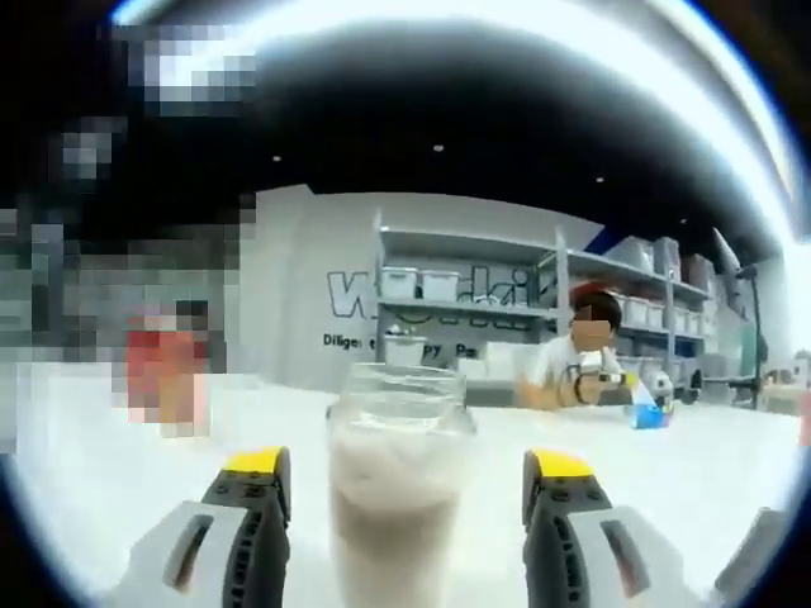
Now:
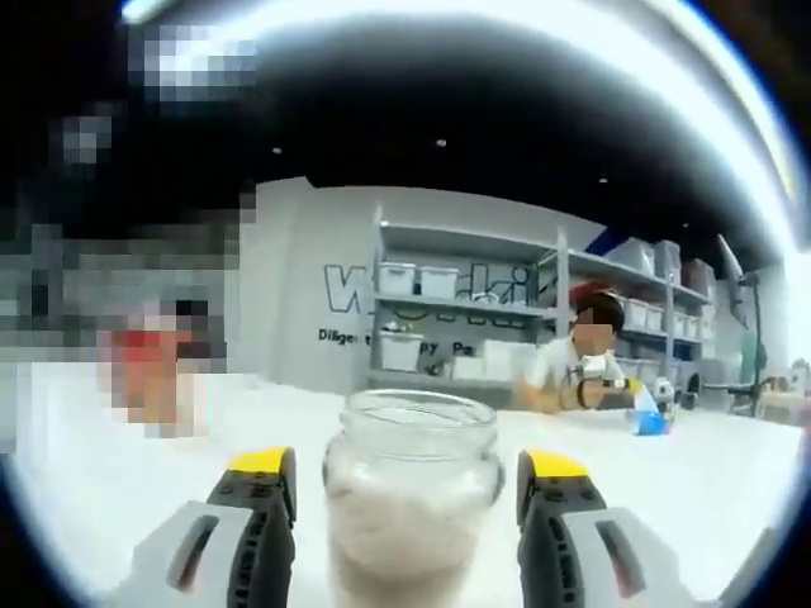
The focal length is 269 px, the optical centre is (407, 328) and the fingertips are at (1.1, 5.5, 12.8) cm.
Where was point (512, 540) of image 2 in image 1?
[517, 538]
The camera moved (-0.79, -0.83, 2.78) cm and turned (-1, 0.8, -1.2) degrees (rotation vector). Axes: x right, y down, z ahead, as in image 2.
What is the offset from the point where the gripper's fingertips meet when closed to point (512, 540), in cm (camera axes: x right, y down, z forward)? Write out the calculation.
Same point in image 1: (517, 538)
Lens distortion: too large to triangulate
Estimated depth ~ 19.1 cm
Right of the camera ~ 10.5 cm
Down from the camera ~ 21.1 cm
Offset = (right, down, depth) - fingertips = (10.5, 21.1, 19.1) - (1.1, 5.5, 12.8) = (9.4, 15.6, 6.3) cm
Would the fingertips close on that exact spot? no
